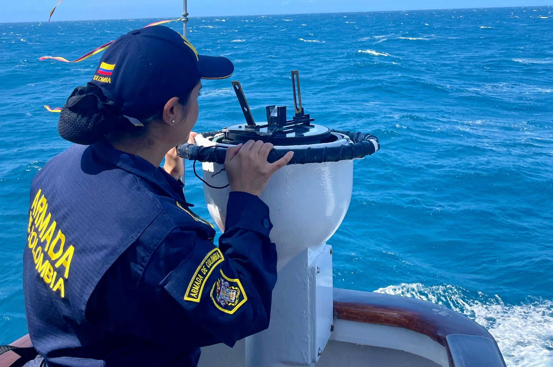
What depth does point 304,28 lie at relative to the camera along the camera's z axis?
5281 centimetres

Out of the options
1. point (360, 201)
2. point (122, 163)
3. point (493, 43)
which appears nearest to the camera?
point (122, 163)

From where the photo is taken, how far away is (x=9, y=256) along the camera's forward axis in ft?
19.9

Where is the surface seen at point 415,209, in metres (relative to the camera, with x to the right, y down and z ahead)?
(2.06, 0.38, 7.43)

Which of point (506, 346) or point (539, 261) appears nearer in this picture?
point (506, 346)

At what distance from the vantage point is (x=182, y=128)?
3.51 ft

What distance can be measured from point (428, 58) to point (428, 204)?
17.6m

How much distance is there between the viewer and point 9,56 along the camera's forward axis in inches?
1093

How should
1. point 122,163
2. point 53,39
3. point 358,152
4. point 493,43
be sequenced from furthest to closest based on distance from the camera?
point 53,39
point 493,43
point 358,152
point 122,163

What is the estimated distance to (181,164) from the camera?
5.38 feet

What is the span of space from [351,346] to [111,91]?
3.98 feet

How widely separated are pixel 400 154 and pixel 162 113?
904cm

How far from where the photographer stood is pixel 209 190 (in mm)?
1327

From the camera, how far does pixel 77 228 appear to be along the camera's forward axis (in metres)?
0.90

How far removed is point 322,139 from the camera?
4.37ft

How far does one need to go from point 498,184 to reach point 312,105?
5765mm

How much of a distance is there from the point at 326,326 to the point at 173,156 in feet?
2.36

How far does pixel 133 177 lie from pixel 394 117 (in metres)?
11.7

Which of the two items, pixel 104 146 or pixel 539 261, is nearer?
pixel 104 146

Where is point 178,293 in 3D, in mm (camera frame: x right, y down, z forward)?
(-167, 186, 850)

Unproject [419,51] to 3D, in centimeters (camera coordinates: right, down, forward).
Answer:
(753, -694, 2642)

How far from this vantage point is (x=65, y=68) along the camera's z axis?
22.6 metres
